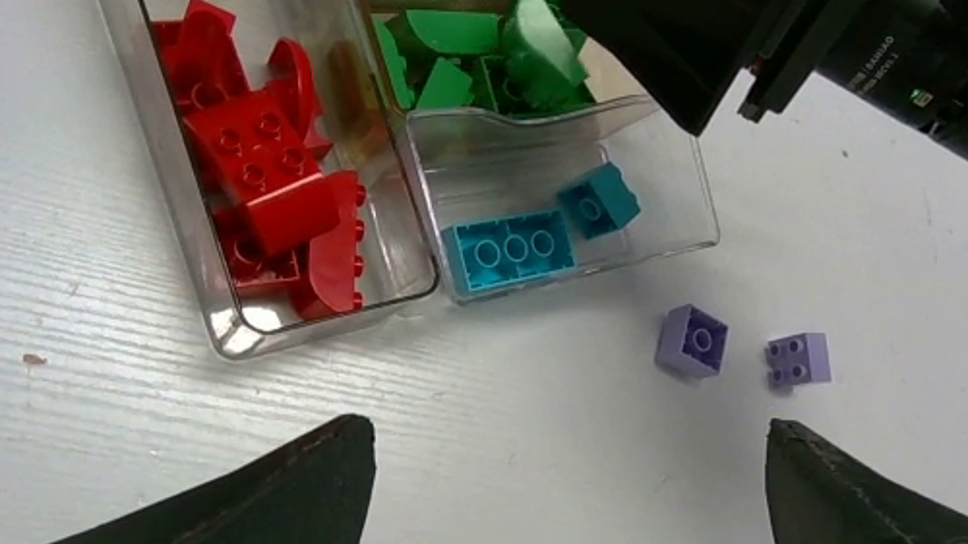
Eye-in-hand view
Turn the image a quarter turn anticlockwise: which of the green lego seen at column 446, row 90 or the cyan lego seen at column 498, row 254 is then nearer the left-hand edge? the green lego
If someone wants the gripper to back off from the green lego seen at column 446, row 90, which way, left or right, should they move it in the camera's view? right
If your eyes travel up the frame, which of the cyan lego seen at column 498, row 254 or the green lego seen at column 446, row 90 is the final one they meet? the green lego
